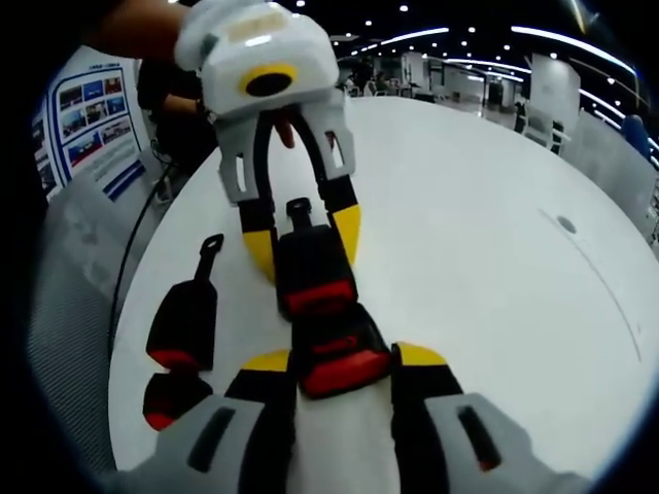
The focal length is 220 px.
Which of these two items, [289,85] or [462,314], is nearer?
[289,85]

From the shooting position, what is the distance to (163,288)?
18.0 cm

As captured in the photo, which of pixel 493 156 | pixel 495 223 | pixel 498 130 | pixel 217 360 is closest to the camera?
pixel 217 360

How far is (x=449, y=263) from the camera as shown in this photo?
0.17m

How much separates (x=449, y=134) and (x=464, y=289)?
0.50 metres

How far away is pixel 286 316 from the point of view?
15.0 centimetres

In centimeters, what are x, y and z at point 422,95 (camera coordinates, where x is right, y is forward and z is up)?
(203.2, 383.9, 369.6)

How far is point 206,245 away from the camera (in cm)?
21.5

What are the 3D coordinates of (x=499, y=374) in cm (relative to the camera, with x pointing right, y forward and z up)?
(10.8, 9.5, -8.1)

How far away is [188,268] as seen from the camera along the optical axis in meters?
0.20

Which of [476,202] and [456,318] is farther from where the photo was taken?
[476,202]

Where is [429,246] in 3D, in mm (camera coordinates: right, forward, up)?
(84, 184, 5)

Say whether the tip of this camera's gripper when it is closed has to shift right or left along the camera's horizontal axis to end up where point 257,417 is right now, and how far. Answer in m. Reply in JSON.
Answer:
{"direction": "left", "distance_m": 0.028}

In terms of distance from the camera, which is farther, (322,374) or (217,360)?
(217,360)

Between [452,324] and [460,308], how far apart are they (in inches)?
0.63

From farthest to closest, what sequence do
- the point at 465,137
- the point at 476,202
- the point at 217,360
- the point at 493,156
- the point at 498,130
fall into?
the point at 498,130 > the point at 465,137 > the point at 493,156 > the point at 476,202 > the point at 217,360

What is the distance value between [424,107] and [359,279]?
1068 mm

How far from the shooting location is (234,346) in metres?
0.14

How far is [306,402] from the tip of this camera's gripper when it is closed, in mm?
41

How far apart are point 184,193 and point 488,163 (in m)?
0.61

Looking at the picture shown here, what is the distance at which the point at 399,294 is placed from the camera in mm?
153

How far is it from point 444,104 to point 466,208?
5.85 m

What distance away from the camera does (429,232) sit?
196 mm

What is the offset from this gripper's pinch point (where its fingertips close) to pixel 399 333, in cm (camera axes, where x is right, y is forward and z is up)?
(3.7, 0.6, 0.8)

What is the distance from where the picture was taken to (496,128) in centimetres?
59.5

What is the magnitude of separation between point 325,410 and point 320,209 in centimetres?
19.8

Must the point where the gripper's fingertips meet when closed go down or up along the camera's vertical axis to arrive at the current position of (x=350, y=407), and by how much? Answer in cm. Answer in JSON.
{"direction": "down", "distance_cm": 2.7}
